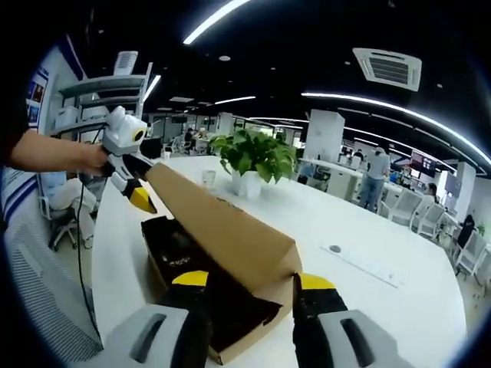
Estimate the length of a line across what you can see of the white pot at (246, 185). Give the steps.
Real span ≈ 13.7 cm
Edges: (233, 183), (263, 185)
Span in the image = √((263 − 233)² + (185 − 183)²) = 30 px
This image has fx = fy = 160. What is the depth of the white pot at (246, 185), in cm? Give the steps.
Depth = focal length × real span ÷ span in the image = 160 × 13.7 ÷ 30 = 73.1 cm
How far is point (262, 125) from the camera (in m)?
5.616
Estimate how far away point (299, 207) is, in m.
0.708
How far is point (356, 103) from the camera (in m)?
3.409
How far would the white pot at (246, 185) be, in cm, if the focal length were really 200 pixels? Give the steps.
Depth = focal length × real span ÷ span in the image = 200 × 13.7 ÷ 30 = 91.3 cm
